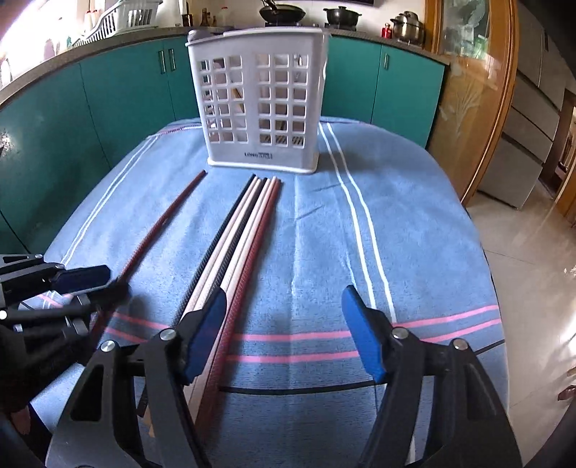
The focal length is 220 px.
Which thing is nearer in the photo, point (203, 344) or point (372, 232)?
point (203, 344)

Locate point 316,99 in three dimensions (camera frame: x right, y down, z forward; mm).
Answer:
(30, -128, 183)

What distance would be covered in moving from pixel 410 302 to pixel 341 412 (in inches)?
3.61

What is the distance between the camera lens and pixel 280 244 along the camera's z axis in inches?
7.03

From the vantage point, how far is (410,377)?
4.7cm

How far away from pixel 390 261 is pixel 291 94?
0.570ft

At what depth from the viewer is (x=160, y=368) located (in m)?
0.052

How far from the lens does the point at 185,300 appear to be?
0.142 m

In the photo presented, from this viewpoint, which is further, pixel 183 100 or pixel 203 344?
pixel 183 100

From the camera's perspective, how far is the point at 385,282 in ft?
0.497

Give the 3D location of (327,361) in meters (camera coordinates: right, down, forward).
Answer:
(0.026, 0.077, 0.116)

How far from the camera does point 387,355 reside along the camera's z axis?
0.061 meters

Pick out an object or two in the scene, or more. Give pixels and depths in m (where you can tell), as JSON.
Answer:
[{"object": "white slotted utensil basket", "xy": [259, 101], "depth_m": 0.190}, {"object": "blue striped cloth", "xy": [396, 234], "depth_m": 0.183}, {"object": "wood-framed glass door", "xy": [468, 90]}]

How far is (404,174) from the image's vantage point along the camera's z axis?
24.6 cm

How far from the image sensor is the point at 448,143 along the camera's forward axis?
0.928m

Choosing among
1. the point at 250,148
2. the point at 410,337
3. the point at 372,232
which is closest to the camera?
the point at 410,337

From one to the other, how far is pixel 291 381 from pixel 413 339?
0.258 ft

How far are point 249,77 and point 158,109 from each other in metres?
0.708
